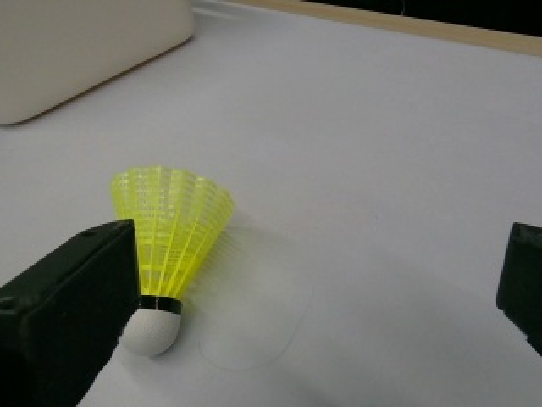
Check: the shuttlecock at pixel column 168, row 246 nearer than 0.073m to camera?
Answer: no
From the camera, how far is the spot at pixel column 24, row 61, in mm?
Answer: 316mm
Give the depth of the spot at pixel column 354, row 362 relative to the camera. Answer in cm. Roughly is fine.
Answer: 15cm
